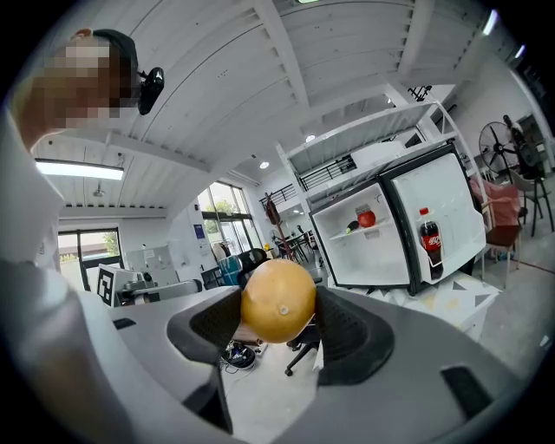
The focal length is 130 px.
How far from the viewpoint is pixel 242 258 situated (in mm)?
1113

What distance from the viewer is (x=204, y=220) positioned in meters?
4.004

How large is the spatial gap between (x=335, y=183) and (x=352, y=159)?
632.3 centimetres

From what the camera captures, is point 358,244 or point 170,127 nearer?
point 358,244

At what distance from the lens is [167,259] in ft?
7.094

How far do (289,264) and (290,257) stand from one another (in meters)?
1.327

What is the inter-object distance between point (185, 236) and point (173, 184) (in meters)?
1.495

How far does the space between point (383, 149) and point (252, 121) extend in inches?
161.38

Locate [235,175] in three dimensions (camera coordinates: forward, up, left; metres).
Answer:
(5.714, 2.150, 1.965)

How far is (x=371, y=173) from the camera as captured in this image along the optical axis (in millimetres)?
1110

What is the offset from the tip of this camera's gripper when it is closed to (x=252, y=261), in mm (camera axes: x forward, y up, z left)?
(1091, -321, 231)

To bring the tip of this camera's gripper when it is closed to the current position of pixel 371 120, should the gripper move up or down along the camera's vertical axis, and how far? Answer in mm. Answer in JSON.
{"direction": "up", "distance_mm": 967}

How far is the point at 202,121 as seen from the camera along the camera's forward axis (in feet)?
4.206

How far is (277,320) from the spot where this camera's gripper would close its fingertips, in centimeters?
3.6

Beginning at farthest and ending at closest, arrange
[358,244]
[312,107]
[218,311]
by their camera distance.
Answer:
1. [312,107]
2. [358,244]
3. [218,311]

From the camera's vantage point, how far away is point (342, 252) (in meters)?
0.729

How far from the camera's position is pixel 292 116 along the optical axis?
5.279ft

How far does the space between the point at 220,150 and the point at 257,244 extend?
4939mm

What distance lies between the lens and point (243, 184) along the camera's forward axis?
6.635 metres

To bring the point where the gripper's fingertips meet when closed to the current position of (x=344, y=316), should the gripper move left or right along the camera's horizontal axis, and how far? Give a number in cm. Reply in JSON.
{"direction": "right", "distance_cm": 4.3}

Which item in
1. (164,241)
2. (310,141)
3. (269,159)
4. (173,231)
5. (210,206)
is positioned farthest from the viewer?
(269,159)

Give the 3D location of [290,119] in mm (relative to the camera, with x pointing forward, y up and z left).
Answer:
(1634, 1515, -180)

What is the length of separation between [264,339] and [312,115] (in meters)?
2.273

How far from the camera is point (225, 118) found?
138.4 centimetres

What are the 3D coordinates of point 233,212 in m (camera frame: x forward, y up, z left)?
(5.658, 0.444, 1.972)

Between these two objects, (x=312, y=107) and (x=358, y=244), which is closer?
(x=358, y=244)

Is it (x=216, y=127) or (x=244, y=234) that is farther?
(x=244, y=234)
